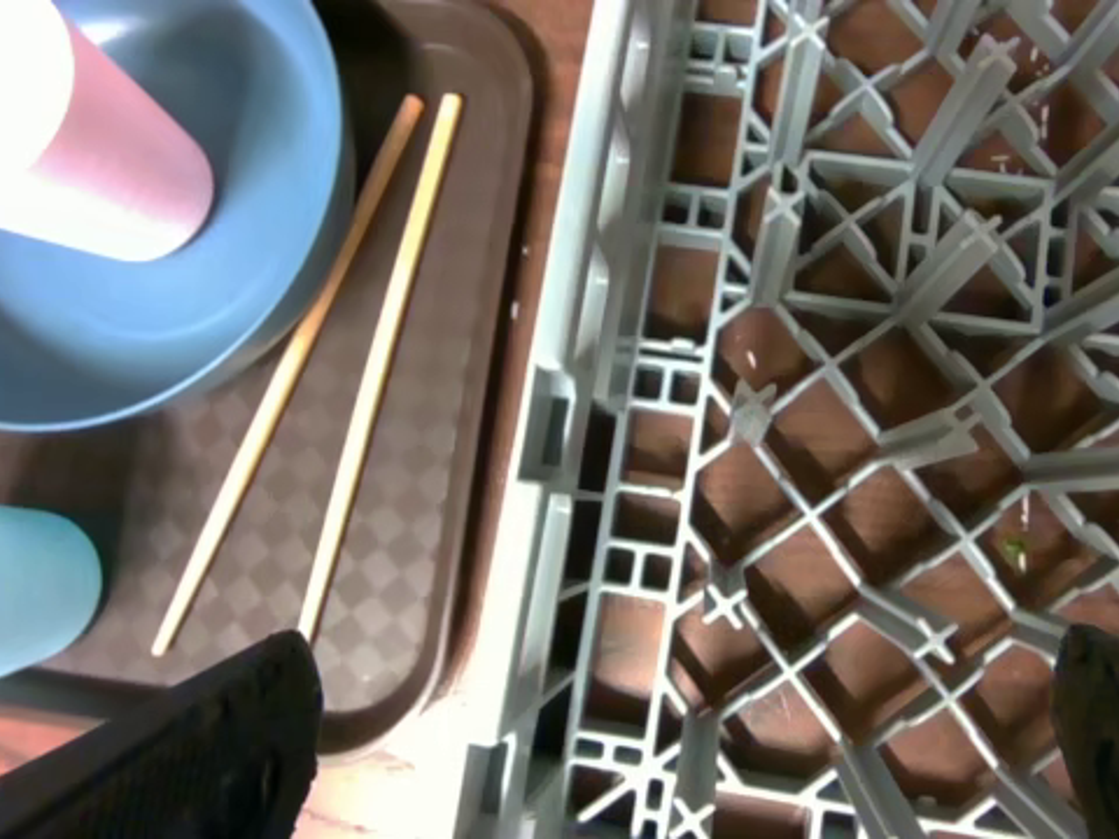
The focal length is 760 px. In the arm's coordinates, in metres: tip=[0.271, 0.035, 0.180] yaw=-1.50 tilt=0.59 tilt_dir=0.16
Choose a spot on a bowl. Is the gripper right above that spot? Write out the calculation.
Bowl: pixel (78, 336)
Going straight down, the gripper lands at: (701, 592)
Error right in the picture ≈ -0.254 m
Error up in the picture ≈ 0.098 m
Picture right, in the arm's axes = (cos(yaw), sin(yaw)) = (cos(-1.50), sin(-1.50)) = (0.071, -0.997)
Picture up, in the arm's axes = (-sin(yaw), cos(yaw)) = (0.997, 0.071)
Move = error right · picture right + error up · picture up = -0.254 · (0.071, -0.997) + 0.098 · (0.997, 0.071) = (0.080, 0.260) m
New position = tip + move = (0.271, 0.035) + (0.080, 0.260) = (0.351, 0.295) m
Length of the move = √(0.080² + 0.260²) = 0.272 m
Lined up (within 0.02 m)? 0.272 ≥ 0.02, so no
